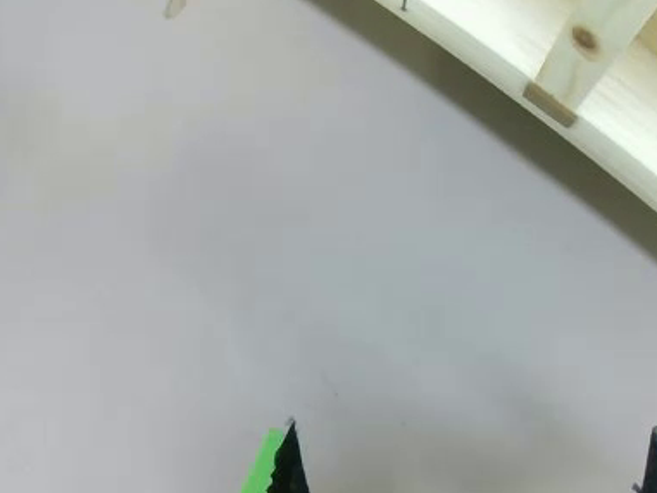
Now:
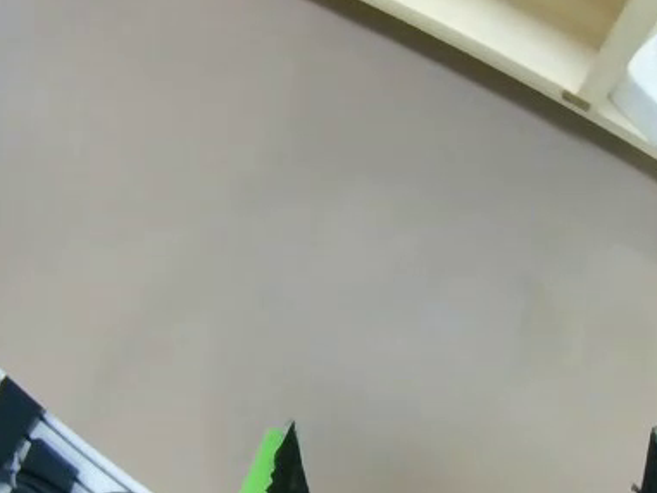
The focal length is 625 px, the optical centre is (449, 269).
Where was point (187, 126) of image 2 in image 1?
[183, 318]
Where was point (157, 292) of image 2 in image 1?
out of view
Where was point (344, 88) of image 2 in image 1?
[493, 294]
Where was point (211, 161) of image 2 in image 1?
[228, 400]
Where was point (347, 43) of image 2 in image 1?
[505, 199]
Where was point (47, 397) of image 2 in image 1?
out of view
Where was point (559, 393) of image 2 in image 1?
out of view
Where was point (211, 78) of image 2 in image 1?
[236, 224]
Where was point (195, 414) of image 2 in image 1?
out of view
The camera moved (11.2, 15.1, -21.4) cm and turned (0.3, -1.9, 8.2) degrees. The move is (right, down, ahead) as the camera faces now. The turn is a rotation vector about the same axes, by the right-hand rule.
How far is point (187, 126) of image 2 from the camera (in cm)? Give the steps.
Same point in image 1: (183, 318)
Lens distortion: too large to triangulate
Estimated depth ≈ 46.1 cm
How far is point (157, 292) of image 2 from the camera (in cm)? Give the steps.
Same point in image 1: out of view, so can't triangulate
Estimated depth ≈ 43.7 cm
